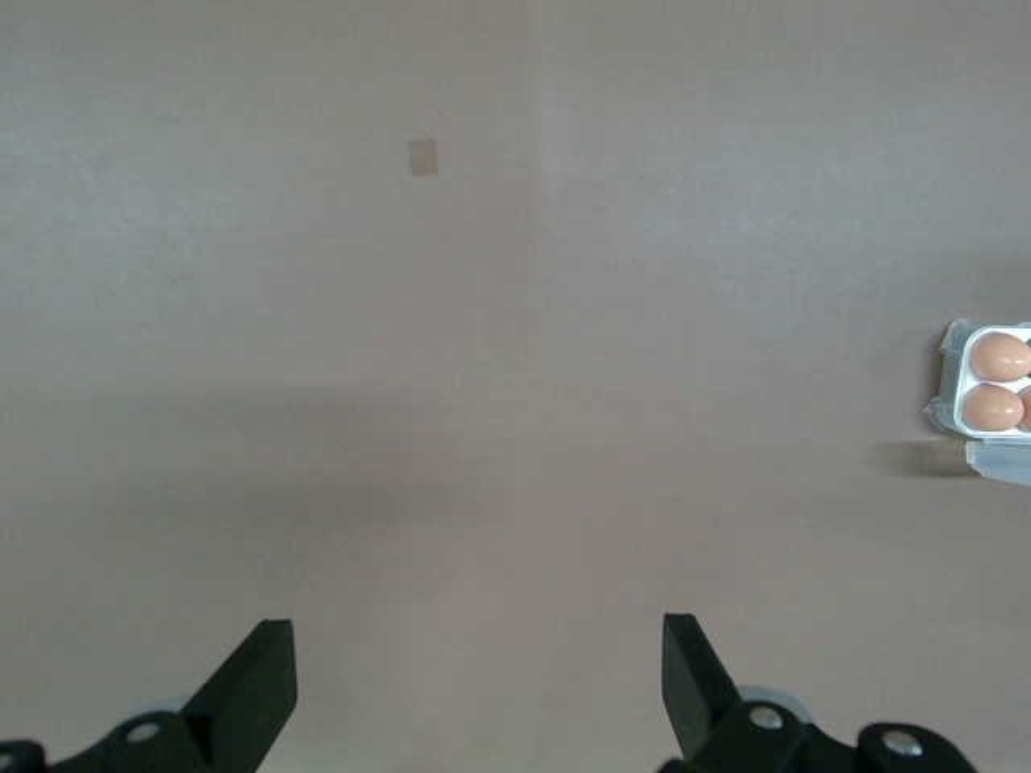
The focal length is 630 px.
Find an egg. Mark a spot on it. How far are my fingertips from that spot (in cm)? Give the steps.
Where the fingertips would meet: pixel (481, 629), depth ≈ 16.4 cm
Egg: pixel (1001, 358), depth ≈ 52.1 cm
Forward = object depth − fingertip depth = 52.1 − 16.4 = 35.7 cm
Right of the fingertips ≈ 41.5 cm
Down from the fingertips ≈ -9.2 cm
Distance = √(forward² + right² + down²) = √(35.7² + 41.5² + (-9.2)²) = 55.5 cm
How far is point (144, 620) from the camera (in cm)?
61.2
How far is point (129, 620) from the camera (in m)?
0.612
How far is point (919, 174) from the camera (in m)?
0.546
